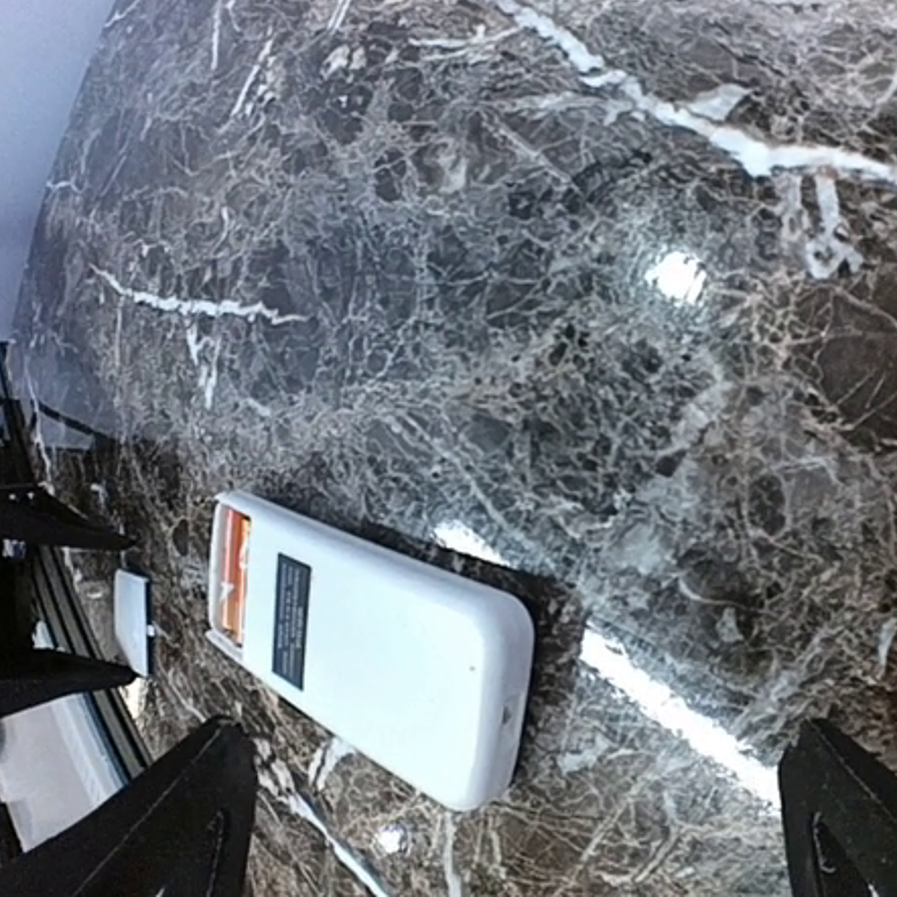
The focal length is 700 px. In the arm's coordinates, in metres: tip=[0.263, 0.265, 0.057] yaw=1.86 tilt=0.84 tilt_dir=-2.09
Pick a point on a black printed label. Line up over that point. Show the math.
Black printed label: pixel (291, 573)
Spot straight below the gripper: (667, 689)
Gap right in the picture: about -0.104 m
Gap up in the picture: about 0.018 m
Picture right, in the arm's axes = (cos(yaw), sin(yaw)) = (cos(1.86), sin(1.86)) = (-0.285, 0.958)
Picture up, in the arm's axes = (-sin(yaw), cos(yaw)) = (-0.958, -0.285)
Move = gap right * picture right + gap up * picture up = -0.104 * (-0.285, 0.958) + 0.018 * (-0.958, -0.285) = (0.012, -0.105) m
New position = tip + move = (0.263, 0.265) + (0.012, -0.105) = (0.275, 0.160) m
Distance to move = sqrt(0.012^2 + (-0.105)^2) = 0.106 m
Lined up before moving (within 0.02 m)? 0.106 >= 0.02, so no
